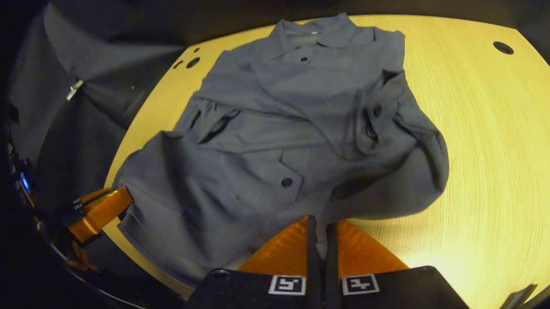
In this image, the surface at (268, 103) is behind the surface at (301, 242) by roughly 19.1 cm.
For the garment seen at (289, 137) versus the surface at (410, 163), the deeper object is the garment seen at (289, 137).
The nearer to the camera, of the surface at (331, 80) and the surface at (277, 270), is the surface at (277, 270).
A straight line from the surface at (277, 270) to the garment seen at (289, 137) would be 22.9 cm long.
